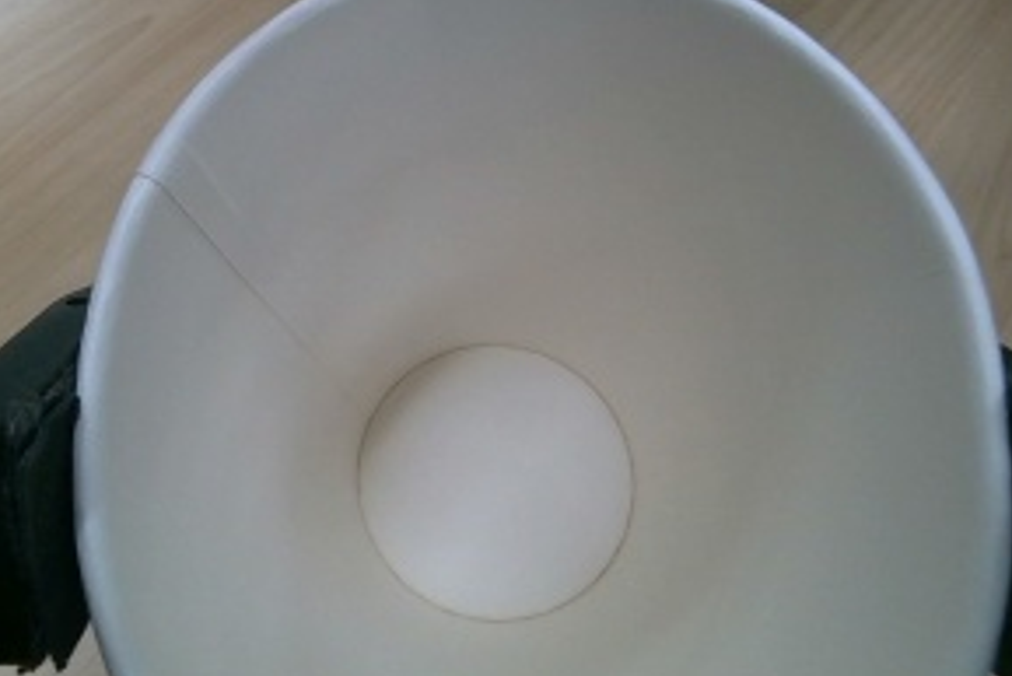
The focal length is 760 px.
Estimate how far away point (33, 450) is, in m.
0.066
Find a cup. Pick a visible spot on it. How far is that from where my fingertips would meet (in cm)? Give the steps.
Where the fingertips would meet: at (464, 355), depth ≈ 11.4 cm
Cup: at (534, 394), depth ≈ 15.9 cm
Forward = object depth - fingertip depth = 15.9 - 11.4 = 4.5 cm
Right of the fingertips ≈ 1.9 cm
Down from the fingertips ≈ 1.1 cm
Straight-line distance = sqrt(forward^2 + right^2 + down^2) = sqrt(4.5^2 + 1.9^2 + 1.1^2) = 5.0 cm
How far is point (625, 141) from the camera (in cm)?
9.8
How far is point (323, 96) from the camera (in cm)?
9.0
